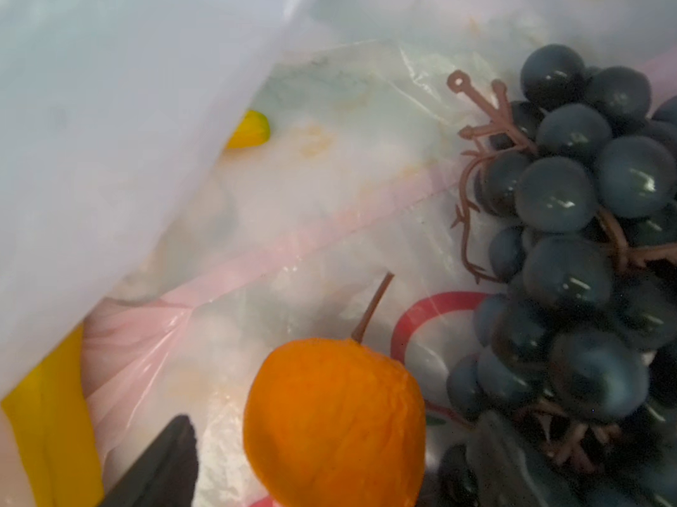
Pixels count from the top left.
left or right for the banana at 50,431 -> Looks like left.
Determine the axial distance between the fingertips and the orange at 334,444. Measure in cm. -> Around 0.5 centimetres forward.
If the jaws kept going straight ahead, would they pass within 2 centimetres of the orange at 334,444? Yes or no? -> Yes
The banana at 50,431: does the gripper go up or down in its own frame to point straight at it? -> You'd move down.
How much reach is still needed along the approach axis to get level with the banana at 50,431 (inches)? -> 0.8 inches forward.
